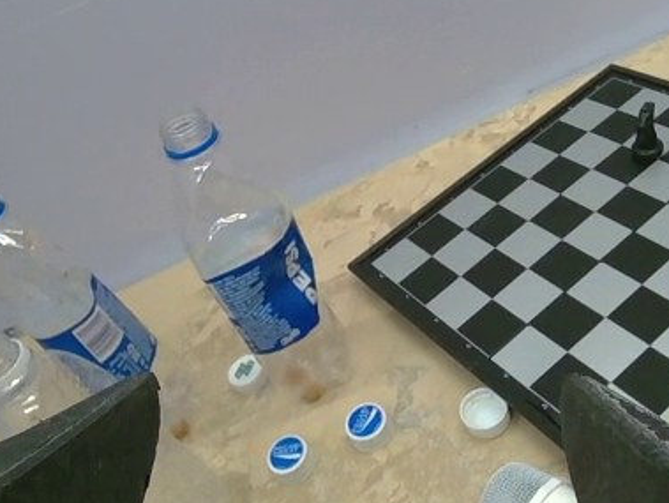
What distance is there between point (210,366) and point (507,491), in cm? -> About 29.2 centimeters apart.
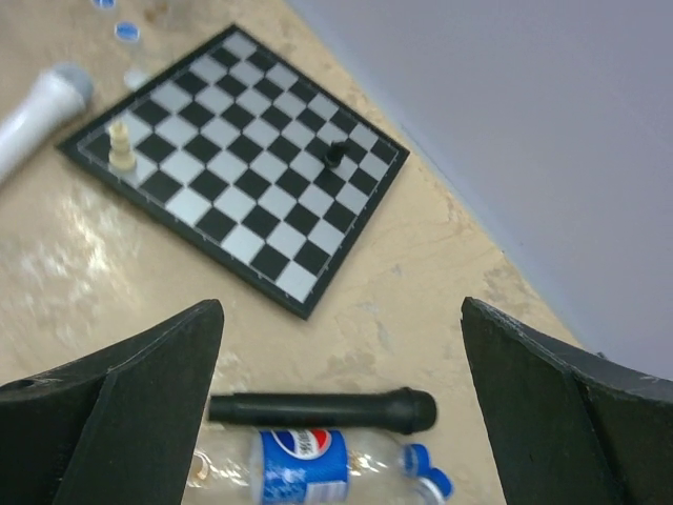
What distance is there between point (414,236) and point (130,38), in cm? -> About 44.9 centimeters apart.
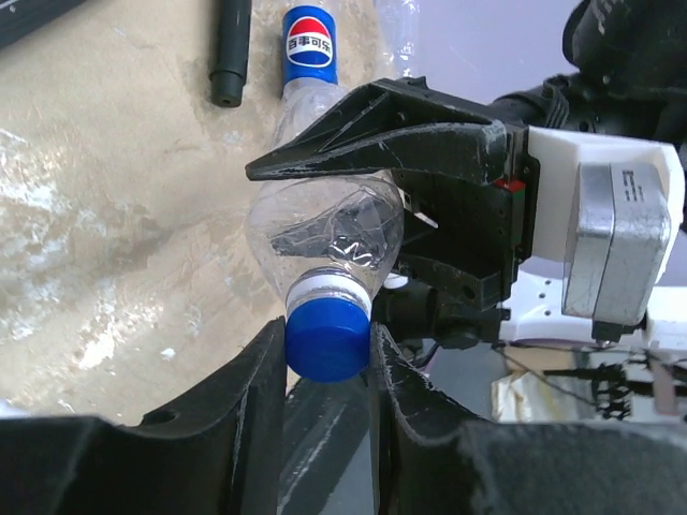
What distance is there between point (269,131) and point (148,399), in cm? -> About 26.3 centimeters apart.
